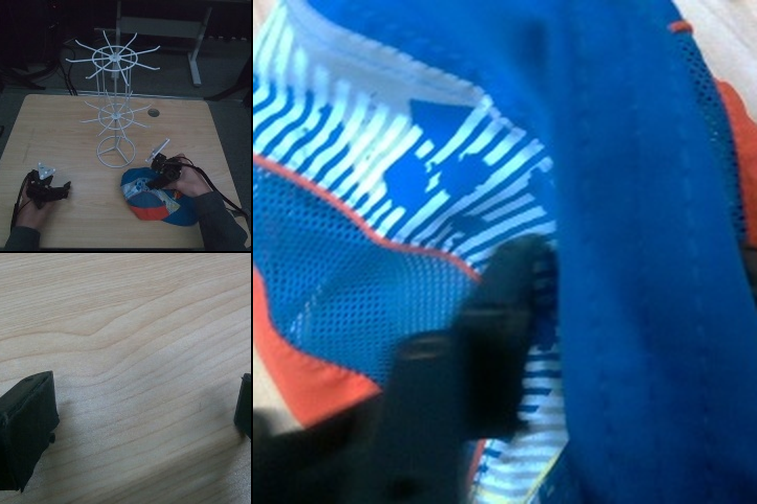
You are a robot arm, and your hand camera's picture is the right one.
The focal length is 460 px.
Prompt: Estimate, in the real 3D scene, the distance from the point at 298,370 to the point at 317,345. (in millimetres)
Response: 14 millimetres

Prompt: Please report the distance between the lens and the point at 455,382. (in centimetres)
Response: 6.5 centimetres

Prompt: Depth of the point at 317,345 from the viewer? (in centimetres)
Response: 13.6 centimetres

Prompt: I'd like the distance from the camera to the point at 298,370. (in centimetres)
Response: 14.4 centimetres

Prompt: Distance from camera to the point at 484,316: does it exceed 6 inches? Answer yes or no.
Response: no

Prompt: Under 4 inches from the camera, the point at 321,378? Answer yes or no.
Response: no

